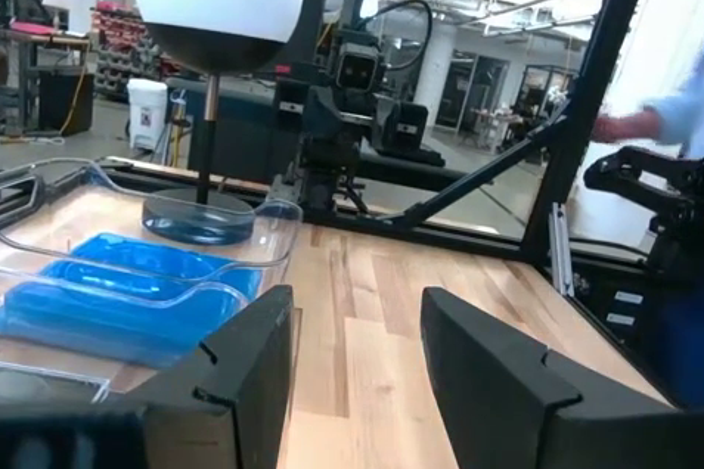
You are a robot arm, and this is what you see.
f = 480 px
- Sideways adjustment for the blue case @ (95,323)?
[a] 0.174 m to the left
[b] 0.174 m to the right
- [a] 0.174 m to the left
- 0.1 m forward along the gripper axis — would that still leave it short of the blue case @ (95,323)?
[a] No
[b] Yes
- [b] Yes
